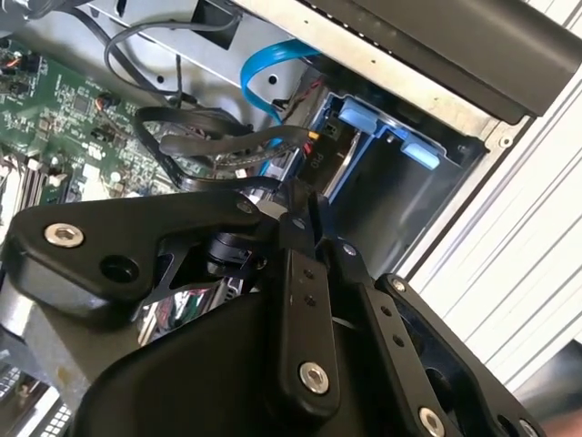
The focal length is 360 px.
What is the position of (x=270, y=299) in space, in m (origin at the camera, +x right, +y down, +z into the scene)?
(-0.005, 0.020, 0.089)

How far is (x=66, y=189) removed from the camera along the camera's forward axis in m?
0.323

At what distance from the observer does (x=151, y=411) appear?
2.16 inches

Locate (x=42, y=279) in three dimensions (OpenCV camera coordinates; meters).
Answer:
(-0.045, 0.011, 0.065)

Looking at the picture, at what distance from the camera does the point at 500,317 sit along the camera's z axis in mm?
372

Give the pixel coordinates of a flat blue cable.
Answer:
(273,60)

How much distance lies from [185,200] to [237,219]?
1.6cm

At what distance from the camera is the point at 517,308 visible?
0.367m

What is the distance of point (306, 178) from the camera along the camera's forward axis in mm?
171

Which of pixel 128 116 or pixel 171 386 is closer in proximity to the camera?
pixel 171 386

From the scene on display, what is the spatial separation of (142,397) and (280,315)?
0.100 feet

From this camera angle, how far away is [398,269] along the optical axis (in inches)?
6.73

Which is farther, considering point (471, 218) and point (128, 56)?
point (471, 218)

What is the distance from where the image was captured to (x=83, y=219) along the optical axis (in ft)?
0.253

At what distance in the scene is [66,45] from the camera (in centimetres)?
28.9

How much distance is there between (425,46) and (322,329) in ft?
0.354

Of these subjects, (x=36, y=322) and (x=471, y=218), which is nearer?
(x=36, y=322)

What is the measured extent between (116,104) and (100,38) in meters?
0.049
